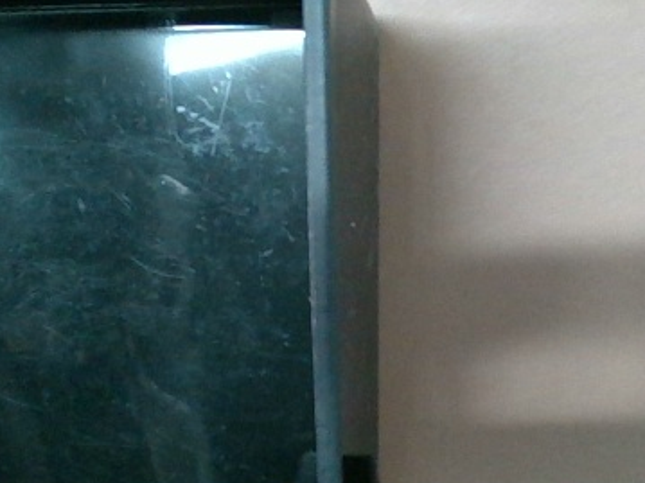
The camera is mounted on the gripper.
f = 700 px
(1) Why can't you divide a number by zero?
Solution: Because no number multiplied by zero can give back a nonzero number, and zero divided by zero would have no single answer.
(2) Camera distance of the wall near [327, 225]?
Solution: Around 11.4cm.
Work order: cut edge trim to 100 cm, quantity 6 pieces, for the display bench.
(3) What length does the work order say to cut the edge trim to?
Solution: 100 cm
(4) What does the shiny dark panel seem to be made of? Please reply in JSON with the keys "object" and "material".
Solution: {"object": "shiny dark panel", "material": "glass or glossy plastic"}
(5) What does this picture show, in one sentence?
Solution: It shows a close-up of a scuffed, dark glossy panel with a grey edge, next to a plain pinkish-beige surface.
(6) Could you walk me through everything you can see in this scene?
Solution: On the left is a dark, glossy, greenish-black surface covered in scratches and smudges, with a bright patch of reflected light near its top. A grey upright edge borders it. On the right is a plain, pinkish-beige surface with soft shadows across it.
